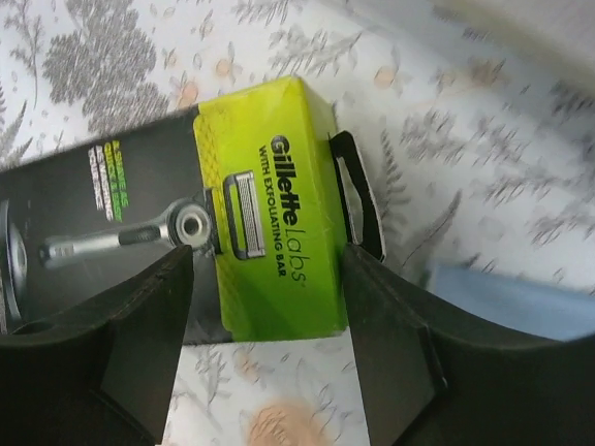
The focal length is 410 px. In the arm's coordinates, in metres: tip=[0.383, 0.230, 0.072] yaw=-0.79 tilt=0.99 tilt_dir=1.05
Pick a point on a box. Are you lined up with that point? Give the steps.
Box: pixel (232, 178)
Where the gripper would land if lowered straight down: (267, 254)
Offset right in the image ~ -0.011 m
Offset up in the image ~ 0.028 m
Image right, in the arm's axes = (cos(yaw), sin(yaw)) = (cos(-0.79), sin(-0.79)) = (0.704, -0.710)
Image up, in the arm's axes = (-sin(yaw), cos(yaw)) = (0.710, 0.704)
Move = offset right * image right + offset up * image up = -0.011 * (0.704, -0.710) + 0.028 * (0.710, 0.704) = (0.012, 0.028) m
Target = tip + move = (0.383, 0.230) + (0.012, 0.028) = (0.395, 0.258) m
Distance to move = sqrt(0.012**2 + 0.028**2) = 0.030 m
Lined up (within 0.02 m)? 0.030 >= 0.02, so no
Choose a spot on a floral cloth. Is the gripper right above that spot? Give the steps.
Floral cloth: pixel (76, 45)
Where the gripper would land if lowered straight down: (267, 254)
Offset right in the image ~ -0.160 m
Offset up in the image ~ 0.131 m
Image right, in the arm's axes = (cos(yaw), sin(yaw)) = (cos(-0.79), sin(-0.79)) = (0.704, -0.710)
Image up, in the arm's axes = (-sin(yaw), cos(yaw)) = (0.710, 0.704)
Move = offset right * image right + offset up * image up = -0.160 * (0.704, -0.710) + 0.131 * (0.710, 0.704) = (-0.020, 0.206) m
Target = tip + move = (0.383, 0.230) + (-0.020, 0.206) = (0.363, 0.436) m
Distance to move = sqrt((-0.020)**2 + 0.206**2) = 0.207 m
Lined up (within 0.02 m)? 0.207 >= 0.02, so no
